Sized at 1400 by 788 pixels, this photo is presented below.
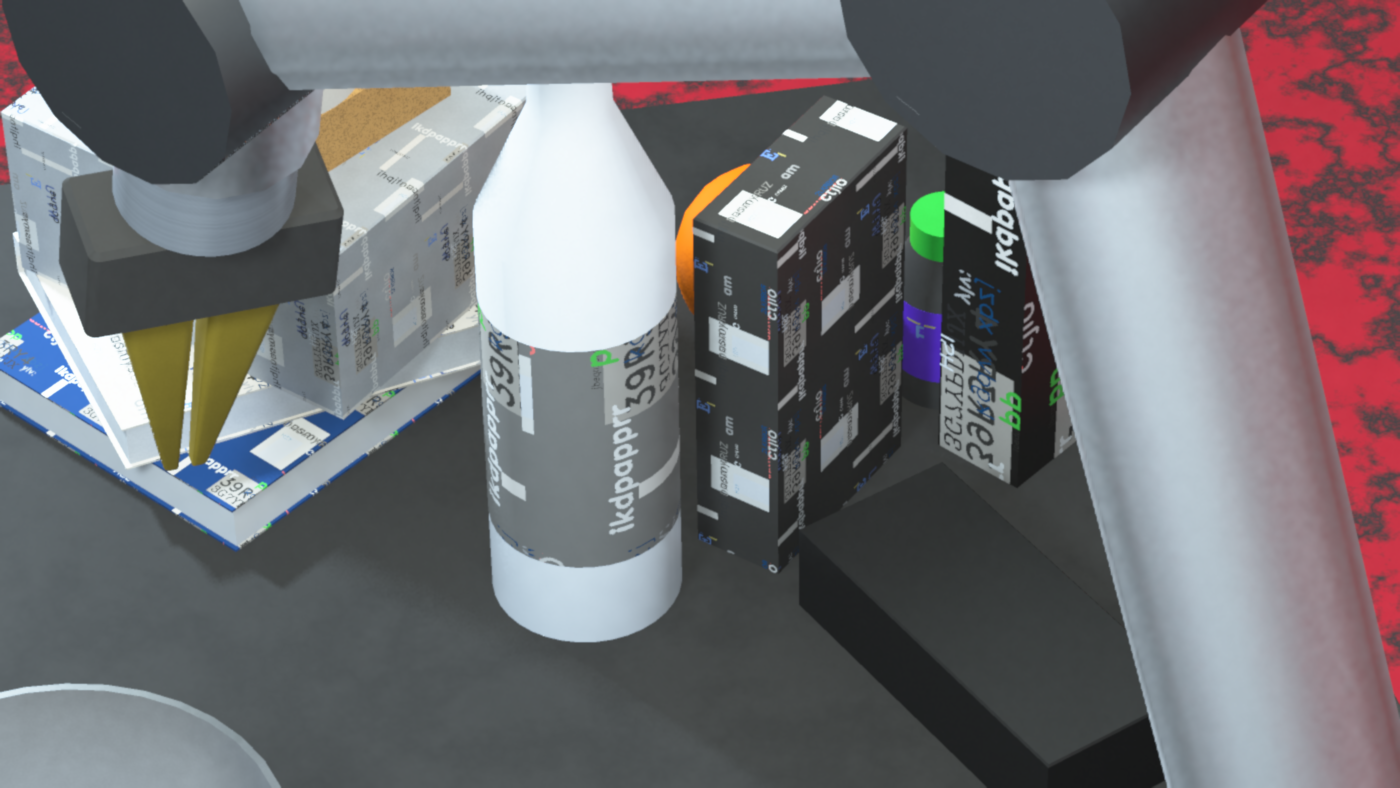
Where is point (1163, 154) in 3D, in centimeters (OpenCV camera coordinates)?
(13.6, -7.0, 142.4)

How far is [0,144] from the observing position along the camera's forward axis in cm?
330.1

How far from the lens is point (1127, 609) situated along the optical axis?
153.1cm

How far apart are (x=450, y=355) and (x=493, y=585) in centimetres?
11.4

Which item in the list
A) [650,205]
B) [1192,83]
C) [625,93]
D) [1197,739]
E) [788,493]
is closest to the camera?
[1192,83]

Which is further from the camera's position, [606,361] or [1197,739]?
[606,361]

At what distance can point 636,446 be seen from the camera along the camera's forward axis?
1853 mm

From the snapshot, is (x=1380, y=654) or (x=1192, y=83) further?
(x=1380, y=654)

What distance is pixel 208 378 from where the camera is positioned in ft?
5.97

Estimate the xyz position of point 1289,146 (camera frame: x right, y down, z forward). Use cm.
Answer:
(39.9, -16.8, 328.2)

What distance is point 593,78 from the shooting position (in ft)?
5.07

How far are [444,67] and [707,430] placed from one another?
37.2cm

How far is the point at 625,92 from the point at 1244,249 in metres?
1.91

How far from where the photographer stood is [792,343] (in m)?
1.87

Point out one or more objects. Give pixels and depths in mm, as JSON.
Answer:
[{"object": "box", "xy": [799, 330], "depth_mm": 1872}]

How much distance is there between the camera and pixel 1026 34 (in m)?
1.39

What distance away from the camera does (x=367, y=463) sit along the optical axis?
78.47 inches

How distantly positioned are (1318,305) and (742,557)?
1275 mm
